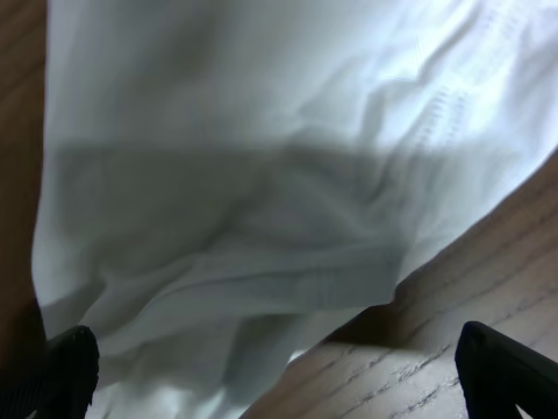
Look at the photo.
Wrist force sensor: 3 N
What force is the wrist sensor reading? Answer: The wrist force sensor reads 3 N.
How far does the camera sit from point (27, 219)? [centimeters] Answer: 15.3 cm
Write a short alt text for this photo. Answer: A crumpled piece of thin white material lies on a wood-grain surface, seen from a gripper's camera.
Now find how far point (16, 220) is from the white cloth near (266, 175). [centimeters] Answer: 10.8 cm
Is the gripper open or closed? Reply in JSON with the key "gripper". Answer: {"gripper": "open"}
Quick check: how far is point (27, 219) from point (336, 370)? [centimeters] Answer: 13.7 cm
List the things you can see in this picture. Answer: A crumpled white sheet of fabric-like material, a brown wood-grain surface, and two black gripper fingertips.
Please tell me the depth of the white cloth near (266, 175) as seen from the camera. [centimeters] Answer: 13.6 cm
